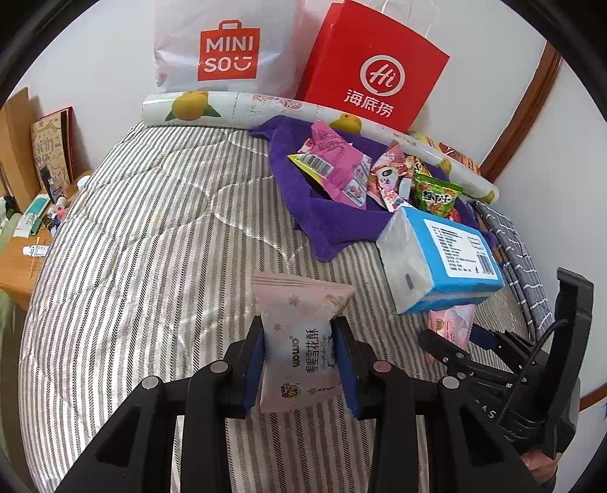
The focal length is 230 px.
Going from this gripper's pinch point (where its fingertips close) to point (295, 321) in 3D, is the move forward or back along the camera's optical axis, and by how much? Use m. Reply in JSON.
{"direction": "back", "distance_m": 0.021}

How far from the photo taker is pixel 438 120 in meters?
0.465

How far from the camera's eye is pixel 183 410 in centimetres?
6.2

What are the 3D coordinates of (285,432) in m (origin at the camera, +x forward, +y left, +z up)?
(0.120, 0.009, -0.108)

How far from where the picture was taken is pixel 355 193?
238 millimetres

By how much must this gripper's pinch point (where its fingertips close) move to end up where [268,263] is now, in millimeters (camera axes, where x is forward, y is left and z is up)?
(63, 26, 34)

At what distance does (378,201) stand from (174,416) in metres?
0.293

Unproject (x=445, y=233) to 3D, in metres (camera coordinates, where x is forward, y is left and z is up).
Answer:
(0.197, -0.144, 0.030)

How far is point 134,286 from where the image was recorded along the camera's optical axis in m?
0.144

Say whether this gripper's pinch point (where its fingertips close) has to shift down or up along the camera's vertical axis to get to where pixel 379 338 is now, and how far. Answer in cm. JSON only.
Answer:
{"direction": "down", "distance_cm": 2.8}

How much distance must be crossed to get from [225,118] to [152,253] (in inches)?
9.39

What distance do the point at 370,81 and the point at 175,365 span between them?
463mm

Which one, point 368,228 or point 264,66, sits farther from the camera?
point 264,66

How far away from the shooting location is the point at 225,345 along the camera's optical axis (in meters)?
0.144

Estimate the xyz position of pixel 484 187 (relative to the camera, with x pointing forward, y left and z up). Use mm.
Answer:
(455, -496, 204)

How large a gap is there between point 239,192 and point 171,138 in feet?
0.521

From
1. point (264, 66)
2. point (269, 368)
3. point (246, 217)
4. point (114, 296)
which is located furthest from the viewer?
point (264, 66)

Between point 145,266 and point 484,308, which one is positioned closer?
point 145,266

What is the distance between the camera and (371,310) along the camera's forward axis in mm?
195

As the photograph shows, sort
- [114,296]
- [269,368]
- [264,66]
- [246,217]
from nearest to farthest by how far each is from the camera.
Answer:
[269,368] < [114,296] < [246,217] < [264,66]

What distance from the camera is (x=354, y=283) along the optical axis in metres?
0.208

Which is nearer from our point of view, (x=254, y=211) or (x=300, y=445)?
(x=300, y=445)

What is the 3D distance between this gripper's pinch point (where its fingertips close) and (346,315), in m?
0.067

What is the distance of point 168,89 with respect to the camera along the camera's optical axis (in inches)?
9.52

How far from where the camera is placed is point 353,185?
23.3 centimetres

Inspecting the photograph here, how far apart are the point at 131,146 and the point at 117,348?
274 millimetres

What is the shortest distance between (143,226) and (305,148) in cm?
22.5
